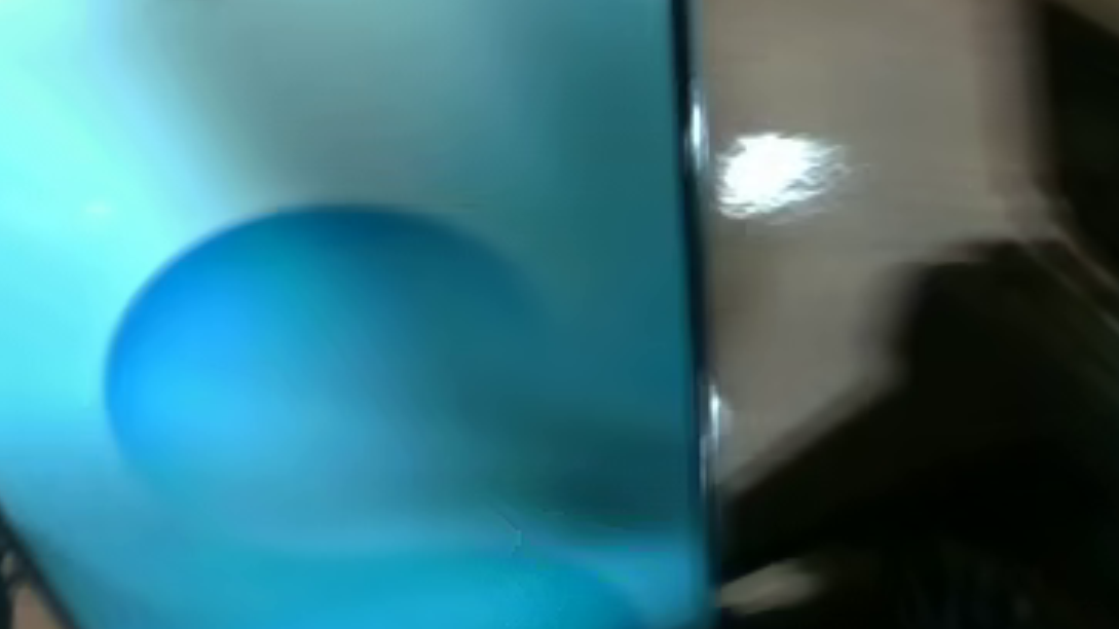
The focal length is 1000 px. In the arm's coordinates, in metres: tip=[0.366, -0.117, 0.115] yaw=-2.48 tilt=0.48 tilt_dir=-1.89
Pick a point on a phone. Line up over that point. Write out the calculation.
Phone: pixel (217, 134)
Spot straight below the gripper: (227, 276)
Offset right in the picture ≈ -0.022 m
Offset up in the picture ≈ 0.044 m
Picture right, in the arm's axes = (cos(yaw), sin(yaw)) = (cos(-2.48), sin(-2.48)) = (-0.789, -0.614)
Picture up, in the arm's axes = (-sin(yaw), cos(yaw)) = (0.614, -0.789)
Move = offset right × picture right + offset up × picture up = -0.022 × (-0.789, -0.614) + 0.044 × (0.614, -0.789) = (0.044, -0.021) m
Target = tip + move = (0.366, -0.117) + (0.044, -0.021) = (0.410, -0.138) m
Length of the move = √(0.044² + (-0.021)²) = 0.049 m
Lined up already (within 0.02 m)? 0.049 ≥ 0.02, so no
